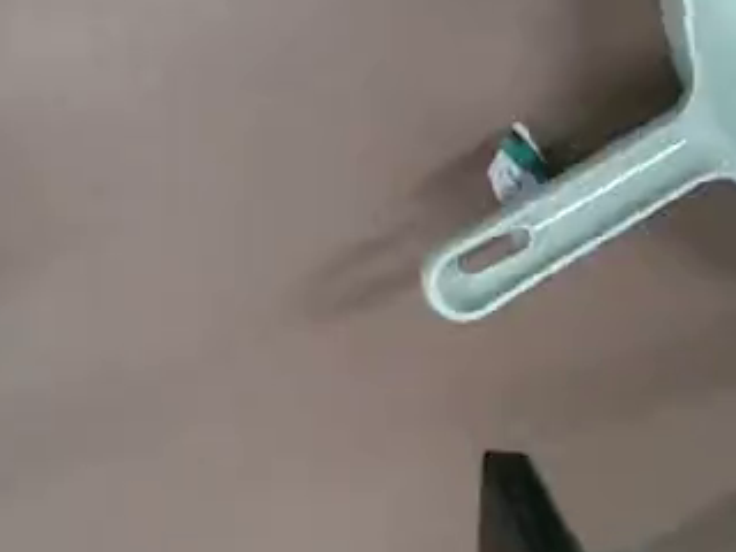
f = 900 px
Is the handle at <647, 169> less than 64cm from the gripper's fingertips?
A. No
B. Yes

B.

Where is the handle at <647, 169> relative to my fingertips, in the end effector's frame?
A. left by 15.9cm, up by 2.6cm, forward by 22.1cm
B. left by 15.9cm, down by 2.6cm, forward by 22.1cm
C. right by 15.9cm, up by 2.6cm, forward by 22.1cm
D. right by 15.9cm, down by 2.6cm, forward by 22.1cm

C.

